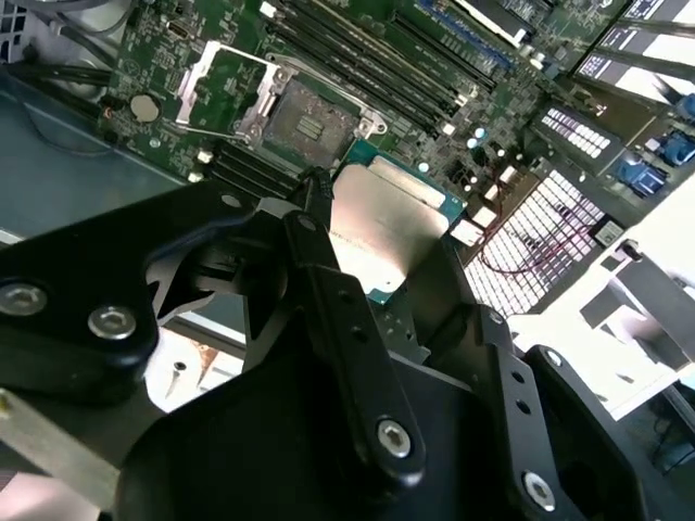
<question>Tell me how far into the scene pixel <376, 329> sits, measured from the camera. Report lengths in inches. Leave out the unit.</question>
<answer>3</answer>
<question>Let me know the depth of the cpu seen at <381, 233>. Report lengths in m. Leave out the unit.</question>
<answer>0.16</answer>
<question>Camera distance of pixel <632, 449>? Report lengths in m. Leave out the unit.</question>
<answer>0.09</answer>
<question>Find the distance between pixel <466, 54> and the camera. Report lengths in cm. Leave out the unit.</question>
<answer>30</answer>
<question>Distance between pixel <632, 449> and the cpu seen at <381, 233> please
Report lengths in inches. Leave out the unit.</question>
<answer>4</answer>
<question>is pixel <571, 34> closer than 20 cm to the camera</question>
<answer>No.</answer>
